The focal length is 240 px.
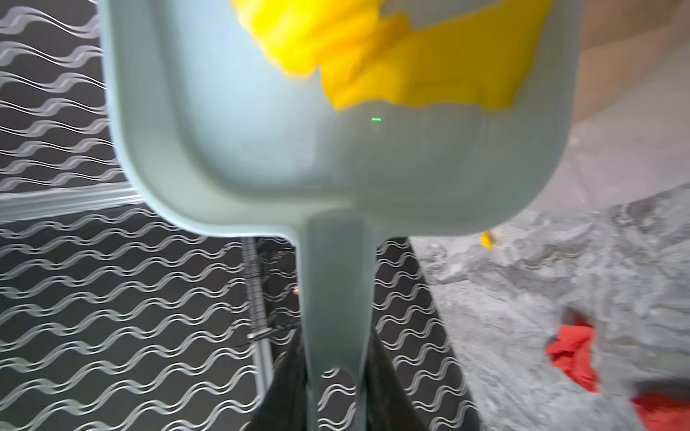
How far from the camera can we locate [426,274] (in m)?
0.568

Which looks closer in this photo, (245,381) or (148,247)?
(245,381)

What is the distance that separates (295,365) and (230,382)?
51.1 cm

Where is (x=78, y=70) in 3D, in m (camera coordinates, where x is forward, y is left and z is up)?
(0.364, 0.395, 0.187)

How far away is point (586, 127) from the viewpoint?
267 mm

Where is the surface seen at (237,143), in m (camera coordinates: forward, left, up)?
(0.073, 0.031, 0.017)

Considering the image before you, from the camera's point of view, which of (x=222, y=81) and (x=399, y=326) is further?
(x=399, y=326)

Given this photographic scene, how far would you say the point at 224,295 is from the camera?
0.518m

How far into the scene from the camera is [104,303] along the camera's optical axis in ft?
1.523

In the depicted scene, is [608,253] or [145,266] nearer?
[608,253]

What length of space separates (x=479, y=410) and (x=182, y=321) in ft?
2.010

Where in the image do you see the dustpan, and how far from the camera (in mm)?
[243, 149], 73 mm

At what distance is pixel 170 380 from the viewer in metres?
0.435

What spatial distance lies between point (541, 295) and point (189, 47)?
0.452m

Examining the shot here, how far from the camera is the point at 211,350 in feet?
1.540

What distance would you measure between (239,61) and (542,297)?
0.441m

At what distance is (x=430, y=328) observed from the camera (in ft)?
1.952

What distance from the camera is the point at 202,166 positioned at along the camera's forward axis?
0.232 feet
